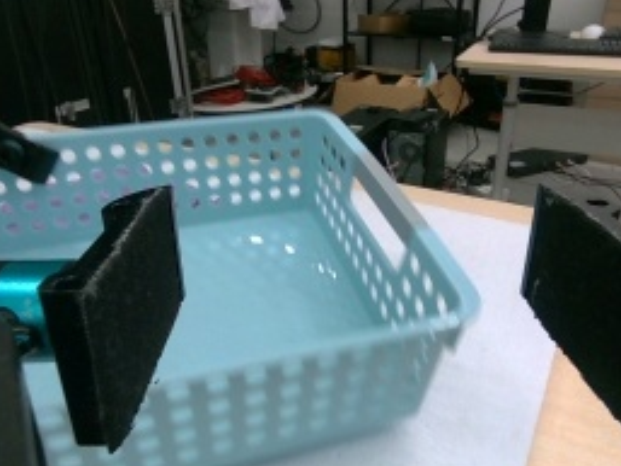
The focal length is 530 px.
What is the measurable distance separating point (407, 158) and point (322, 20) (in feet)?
6.221

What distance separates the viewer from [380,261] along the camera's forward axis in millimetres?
329

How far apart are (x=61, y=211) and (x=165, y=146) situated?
0.093 meters

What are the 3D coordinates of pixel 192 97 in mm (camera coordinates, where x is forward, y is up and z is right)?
(3014, 769, -674)

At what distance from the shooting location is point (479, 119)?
2.855m

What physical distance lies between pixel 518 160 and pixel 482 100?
0.627 m

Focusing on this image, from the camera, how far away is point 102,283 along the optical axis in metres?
0.078

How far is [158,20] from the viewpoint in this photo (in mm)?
2370

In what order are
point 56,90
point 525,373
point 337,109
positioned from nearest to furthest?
1. point 525,373
2. point 56,90
3. point 337,109

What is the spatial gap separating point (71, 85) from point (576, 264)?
2172 millimetres

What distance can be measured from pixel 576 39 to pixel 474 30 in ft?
4.923

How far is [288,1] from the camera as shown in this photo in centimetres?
337.3

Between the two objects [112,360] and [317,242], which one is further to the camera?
[317,242]

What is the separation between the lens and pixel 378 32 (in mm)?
3183

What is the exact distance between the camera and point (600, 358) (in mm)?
88

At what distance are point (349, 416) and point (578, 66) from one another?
4.317 ft

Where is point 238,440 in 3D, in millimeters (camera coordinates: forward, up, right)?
(241, -97, -34)

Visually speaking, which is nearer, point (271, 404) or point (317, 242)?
point (271, 404)

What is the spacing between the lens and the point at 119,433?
0.265 ft

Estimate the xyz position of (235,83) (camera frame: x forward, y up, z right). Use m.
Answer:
(3.159, 0.892, -0.446)

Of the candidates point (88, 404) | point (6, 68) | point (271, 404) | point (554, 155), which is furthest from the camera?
point (554, 155)

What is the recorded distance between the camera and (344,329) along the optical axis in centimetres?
34.5
